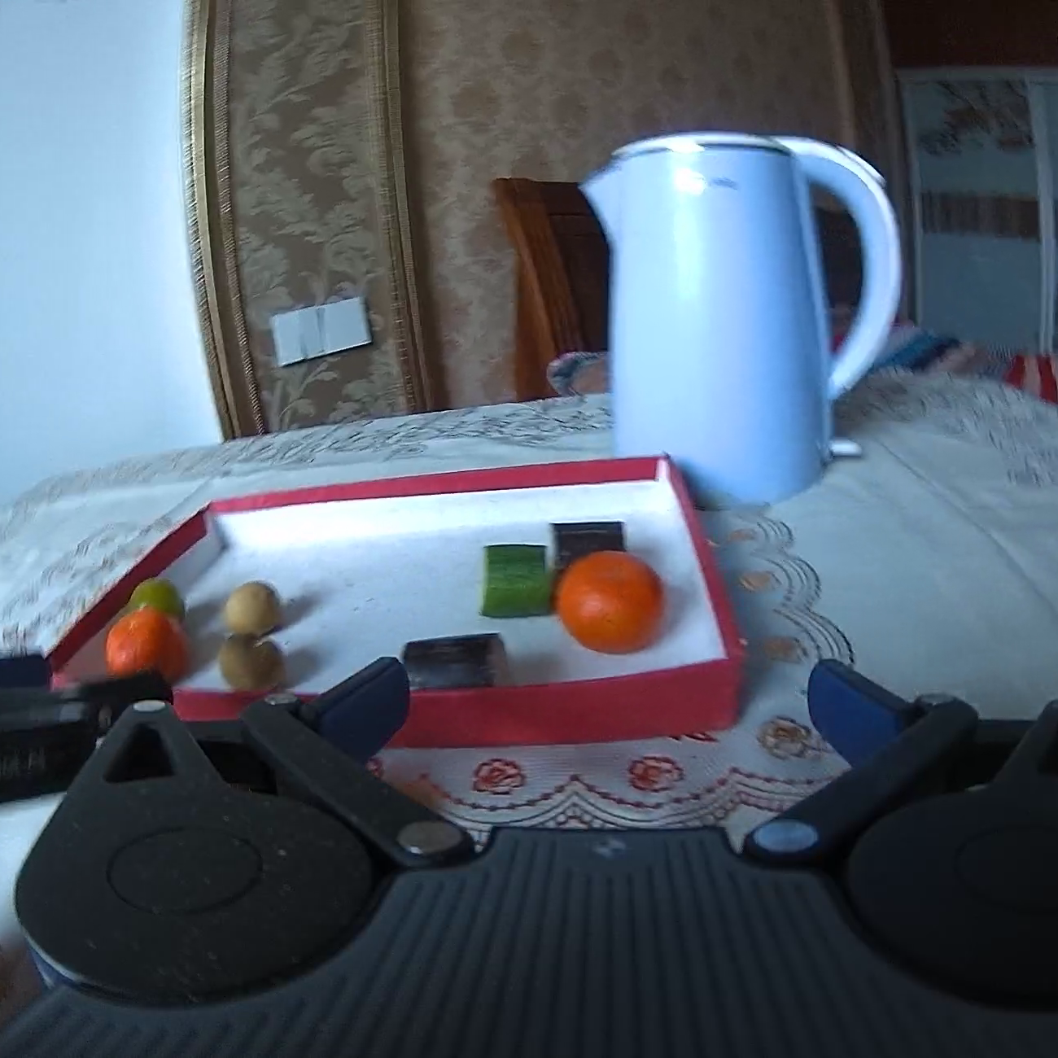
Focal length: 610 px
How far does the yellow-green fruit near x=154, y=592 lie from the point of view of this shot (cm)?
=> I'd estimate 25.4 cm.
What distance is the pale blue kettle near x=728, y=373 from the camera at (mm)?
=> The depth is 351 mm.
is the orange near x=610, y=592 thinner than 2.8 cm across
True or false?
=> false
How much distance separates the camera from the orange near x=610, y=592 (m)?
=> Looks like 0.230 m.
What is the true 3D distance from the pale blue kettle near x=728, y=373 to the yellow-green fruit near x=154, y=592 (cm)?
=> They're about 35.1 cm apart.
